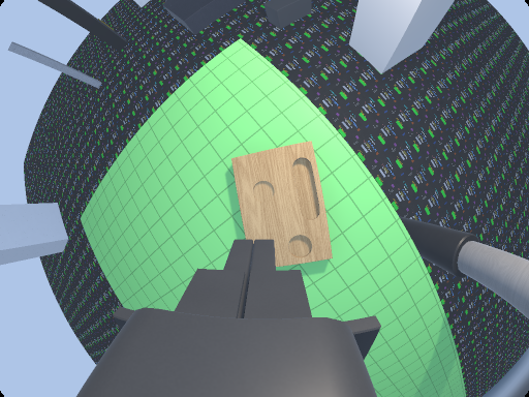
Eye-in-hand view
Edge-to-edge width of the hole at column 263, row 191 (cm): 3.3
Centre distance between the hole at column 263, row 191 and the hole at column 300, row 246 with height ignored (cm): 10.2
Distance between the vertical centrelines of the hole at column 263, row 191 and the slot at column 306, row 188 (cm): 6.6
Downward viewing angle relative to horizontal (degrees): 79
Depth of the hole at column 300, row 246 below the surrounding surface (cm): 0.7
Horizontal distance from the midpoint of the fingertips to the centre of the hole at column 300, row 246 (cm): 5.4
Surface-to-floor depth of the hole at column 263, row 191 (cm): 0.4
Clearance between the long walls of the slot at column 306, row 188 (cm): 2.9
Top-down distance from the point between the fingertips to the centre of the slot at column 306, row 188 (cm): 5.5
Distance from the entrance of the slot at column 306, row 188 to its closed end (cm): 0.8
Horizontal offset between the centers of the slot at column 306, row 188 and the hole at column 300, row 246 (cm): 8.9
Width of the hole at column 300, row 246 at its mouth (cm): 3.7
